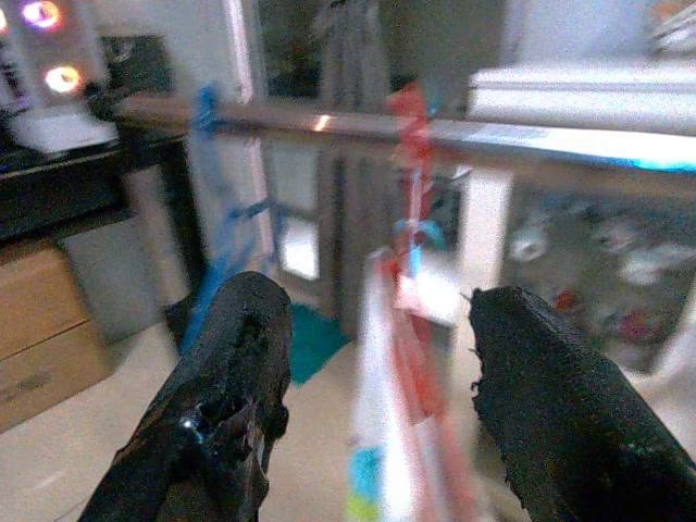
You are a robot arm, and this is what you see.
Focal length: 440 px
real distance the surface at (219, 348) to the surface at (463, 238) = 67.0 cm
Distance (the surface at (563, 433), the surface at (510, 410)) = 1.5 cm
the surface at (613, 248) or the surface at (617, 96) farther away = The surface at (613, 248)
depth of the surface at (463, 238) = 70.6 cm
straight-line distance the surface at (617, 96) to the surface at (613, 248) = 23.5 cm
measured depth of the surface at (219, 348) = 7.0 cm
